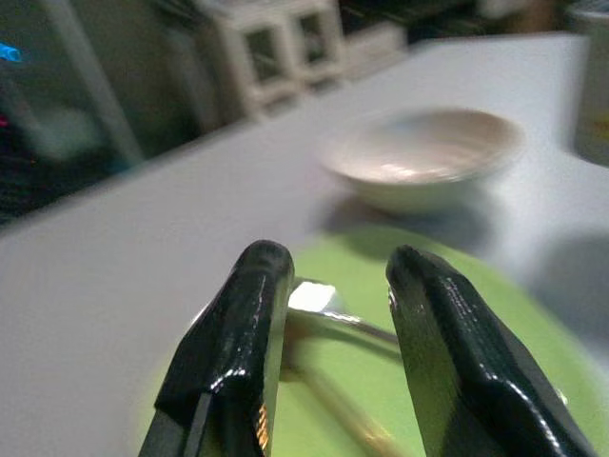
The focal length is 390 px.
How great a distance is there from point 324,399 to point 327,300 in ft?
0.214

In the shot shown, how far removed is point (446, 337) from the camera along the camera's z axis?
0.065 meters

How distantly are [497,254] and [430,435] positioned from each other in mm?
231

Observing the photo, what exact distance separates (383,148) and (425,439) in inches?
13.61

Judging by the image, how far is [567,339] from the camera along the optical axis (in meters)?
0.200

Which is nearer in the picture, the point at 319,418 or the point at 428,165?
the point at 319,418

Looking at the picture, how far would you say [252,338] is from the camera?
6.3 centimetres

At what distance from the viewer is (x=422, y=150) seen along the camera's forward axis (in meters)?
0.393

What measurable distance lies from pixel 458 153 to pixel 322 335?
0.238 meters

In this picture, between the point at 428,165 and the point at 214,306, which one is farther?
the point at 428,165

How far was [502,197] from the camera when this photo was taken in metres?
0.333

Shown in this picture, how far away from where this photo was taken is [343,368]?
21.6cm

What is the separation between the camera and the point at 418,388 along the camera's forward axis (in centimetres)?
8.3

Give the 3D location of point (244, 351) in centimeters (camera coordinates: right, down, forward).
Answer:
(-1.0, 1.9, 6.1)

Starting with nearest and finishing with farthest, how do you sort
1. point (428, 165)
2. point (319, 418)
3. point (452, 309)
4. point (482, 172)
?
point (452, 309) → point (319, 418) → point (482, 172) → point (428, 165)

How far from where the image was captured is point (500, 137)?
0.341 metres

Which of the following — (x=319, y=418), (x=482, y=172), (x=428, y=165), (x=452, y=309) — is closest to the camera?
(x=452, y=309)

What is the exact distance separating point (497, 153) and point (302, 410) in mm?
266

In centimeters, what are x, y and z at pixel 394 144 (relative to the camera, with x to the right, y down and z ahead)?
(8.9, -8.8, 39.9)

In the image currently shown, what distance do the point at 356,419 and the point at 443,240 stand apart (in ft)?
0.531

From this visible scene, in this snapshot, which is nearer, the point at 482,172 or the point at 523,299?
the point at 523,299

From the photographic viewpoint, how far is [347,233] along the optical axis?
1.057 ft

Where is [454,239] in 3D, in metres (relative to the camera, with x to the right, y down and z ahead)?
(0.113, 0.008, 0.300)
